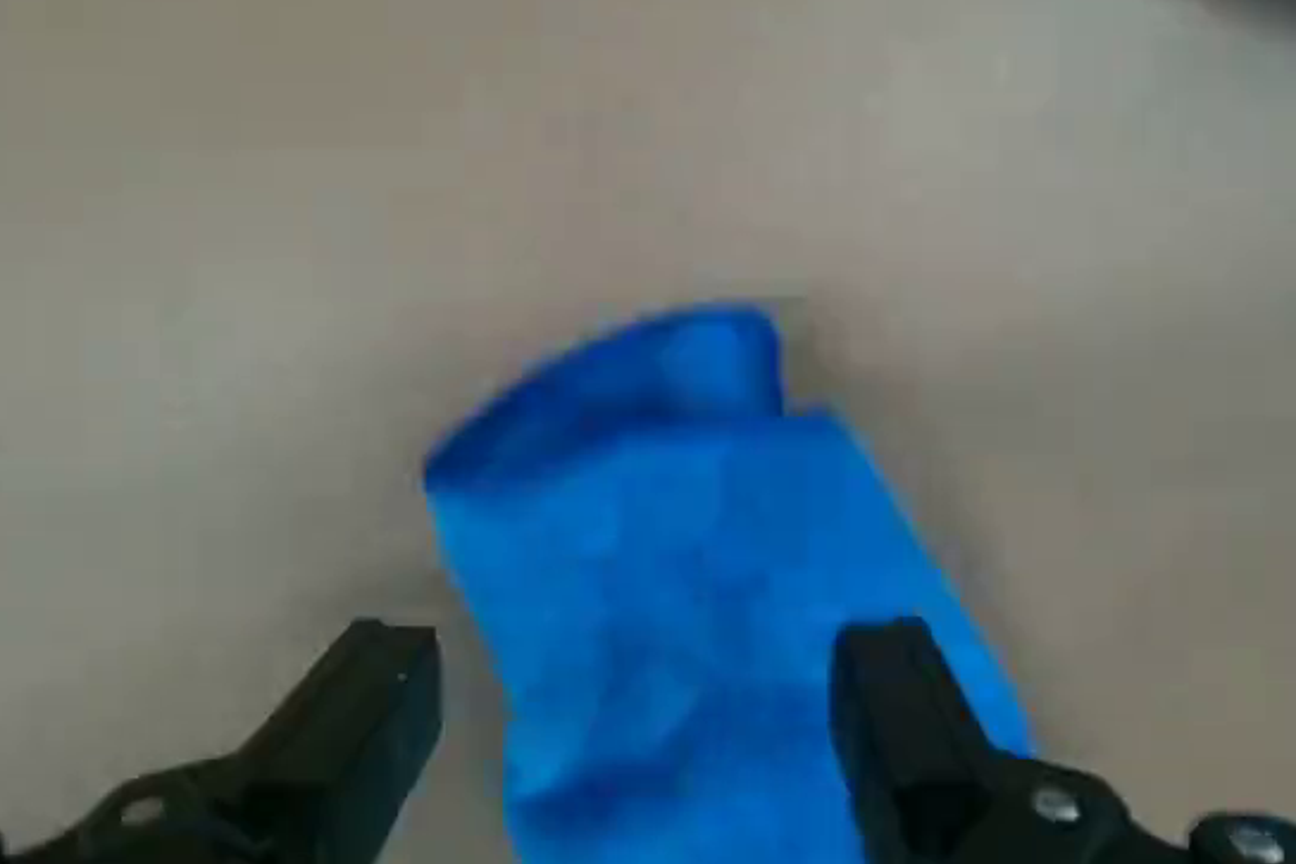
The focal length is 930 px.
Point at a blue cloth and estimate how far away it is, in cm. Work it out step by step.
Pixel: (663, 543)
Opposite edges: (507, 762), (899, 512)
Span in pixels = √((899 − 507)² + (762 − 512)²) = 465 px
Actual span ≈ 11.4 cm
Depth = focal length × actual span ÷ span in pixels = 930 × 11.4 ÷ 465 = 22.8 cm
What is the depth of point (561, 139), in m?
0.242
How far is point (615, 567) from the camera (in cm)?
21.4
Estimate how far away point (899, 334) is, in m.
0.243
